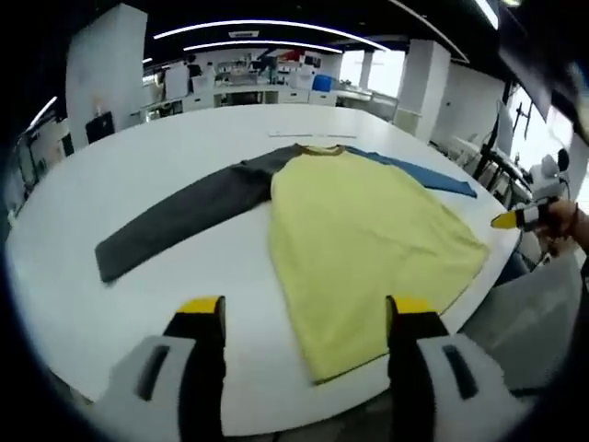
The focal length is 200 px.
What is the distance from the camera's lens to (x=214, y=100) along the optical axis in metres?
1.838

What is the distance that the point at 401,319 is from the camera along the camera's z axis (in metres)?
0.077

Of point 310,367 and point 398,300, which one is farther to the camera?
point 310,367

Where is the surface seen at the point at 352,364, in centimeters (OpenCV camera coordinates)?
(4.4, 13.1, 13.3)

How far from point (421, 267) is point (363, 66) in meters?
7.042

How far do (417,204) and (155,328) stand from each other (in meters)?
0.440

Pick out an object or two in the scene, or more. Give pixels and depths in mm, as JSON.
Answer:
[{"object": "white table", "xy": [138, 184], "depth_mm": 294}]

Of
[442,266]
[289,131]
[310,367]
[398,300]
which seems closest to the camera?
[398,300]

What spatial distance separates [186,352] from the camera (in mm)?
51

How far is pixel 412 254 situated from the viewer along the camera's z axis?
0.777 ft

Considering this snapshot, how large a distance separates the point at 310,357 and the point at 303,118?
2.616 feet

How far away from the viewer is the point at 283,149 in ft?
1.423

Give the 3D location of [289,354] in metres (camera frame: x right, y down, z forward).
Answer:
(-0.012, 0.118, 0.138)

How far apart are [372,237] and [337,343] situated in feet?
0.500

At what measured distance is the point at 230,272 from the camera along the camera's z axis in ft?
0.635

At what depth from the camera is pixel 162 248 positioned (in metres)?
0.197

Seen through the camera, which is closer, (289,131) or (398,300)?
(398,300)

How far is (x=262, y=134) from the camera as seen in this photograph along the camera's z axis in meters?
0.526
